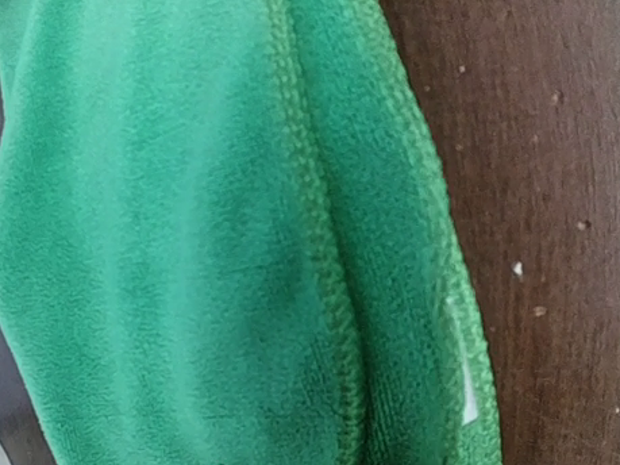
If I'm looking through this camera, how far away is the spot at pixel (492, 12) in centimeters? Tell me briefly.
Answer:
About 8.2 cm from the camera.
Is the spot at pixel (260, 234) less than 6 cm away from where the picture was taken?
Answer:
nope
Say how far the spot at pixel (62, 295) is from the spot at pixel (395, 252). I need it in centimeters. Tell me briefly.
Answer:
Close to 10.9 cm.
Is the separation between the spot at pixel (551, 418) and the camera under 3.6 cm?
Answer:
nope
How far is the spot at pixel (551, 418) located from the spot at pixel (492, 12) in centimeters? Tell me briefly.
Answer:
Around 8.7 cm.
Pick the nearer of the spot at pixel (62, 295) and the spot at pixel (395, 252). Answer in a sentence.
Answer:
The spot at pixel (395, 252) is closer to the camera.
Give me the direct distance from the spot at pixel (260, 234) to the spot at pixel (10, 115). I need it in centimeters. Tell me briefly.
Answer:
Somewhere around 10.6 cm.
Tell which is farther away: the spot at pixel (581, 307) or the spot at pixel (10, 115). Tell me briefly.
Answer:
Farther: the spot at pixel (10, 115)
